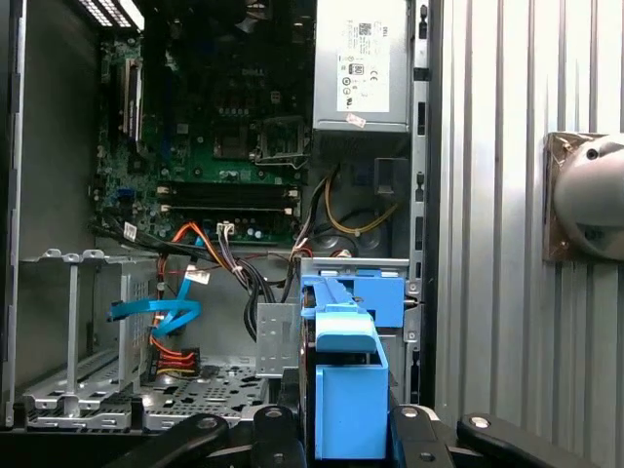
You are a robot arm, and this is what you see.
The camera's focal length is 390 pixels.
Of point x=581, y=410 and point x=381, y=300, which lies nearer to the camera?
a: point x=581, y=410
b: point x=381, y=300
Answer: b
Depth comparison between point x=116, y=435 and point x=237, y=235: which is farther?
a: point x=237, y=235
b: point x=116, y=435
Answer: a
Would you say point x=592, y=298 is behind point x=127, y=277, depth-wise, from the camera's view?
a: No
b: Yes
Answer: b
